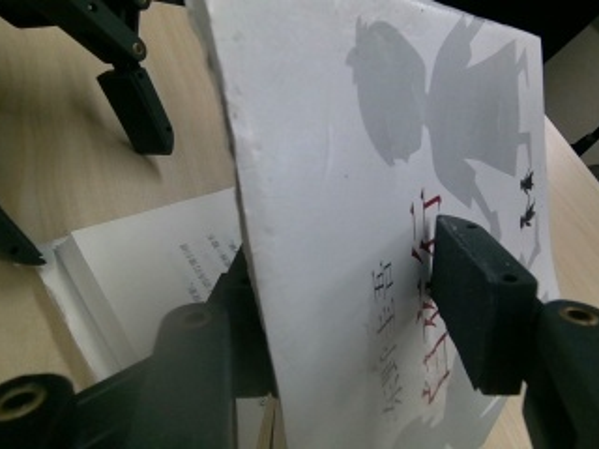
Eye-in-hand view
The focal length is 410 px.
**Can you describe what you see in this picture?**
Black gripper fingers are holding a white book with grey silhouettes and red and black writing on its cover, while another book lies on a light wooden-looking table and more black robot parts are visible nearby.

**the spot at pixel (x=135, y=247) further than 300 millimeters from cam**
no

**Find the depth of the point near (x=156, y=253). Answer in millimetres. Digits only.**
172

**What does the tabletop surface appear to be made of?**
Light wood or wood-effect laminate

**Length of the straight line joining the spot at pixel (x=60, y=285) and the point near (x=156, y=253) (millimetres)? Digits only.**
35

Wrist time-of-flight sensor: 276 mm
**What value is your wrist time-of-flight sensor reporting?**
My wrist time-of-flight sensor reports 276 mm.

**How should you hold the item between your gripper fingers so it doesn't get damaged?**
Firmly but gently, without bending it

